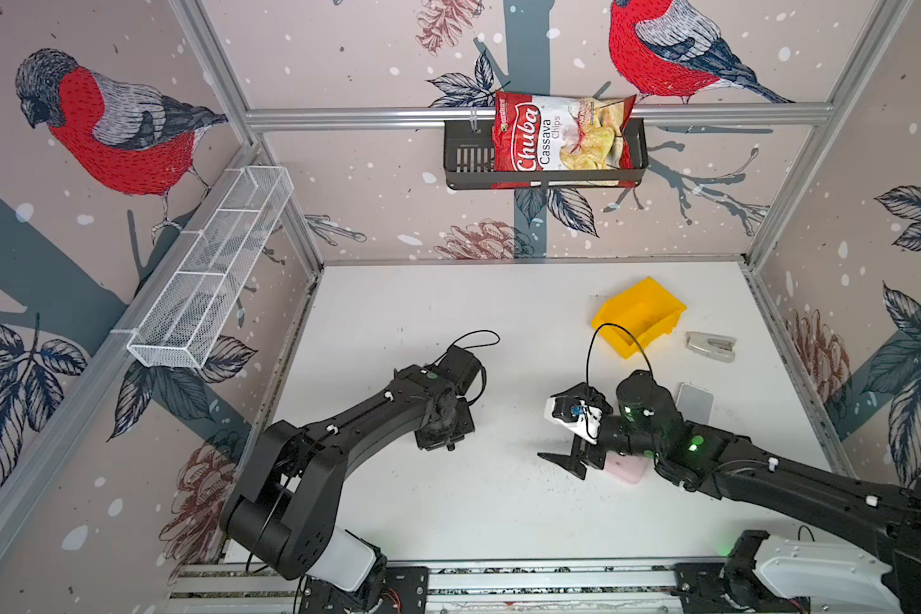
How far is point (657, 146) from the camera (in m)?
1.033
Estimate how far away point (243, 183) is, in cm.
90.6
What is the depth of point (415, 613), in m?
0.729
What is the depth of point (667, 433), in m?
0.615
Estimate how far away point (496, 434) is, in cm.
93.6
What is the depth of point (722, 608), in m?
0.727
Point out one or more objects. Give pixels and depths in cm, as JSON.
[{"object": "white wire mesh shelf", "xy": [182, 329], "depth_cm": 70.9}]
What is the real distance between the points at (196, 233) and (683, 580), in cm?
99.2
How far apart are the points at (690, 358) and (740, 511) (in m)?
0.330
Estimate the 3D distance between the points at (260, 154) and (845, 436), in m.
1.357
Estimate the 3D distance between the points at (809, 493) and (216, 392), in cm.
95.9
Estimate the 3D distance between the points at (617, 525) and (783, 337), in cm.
64.9
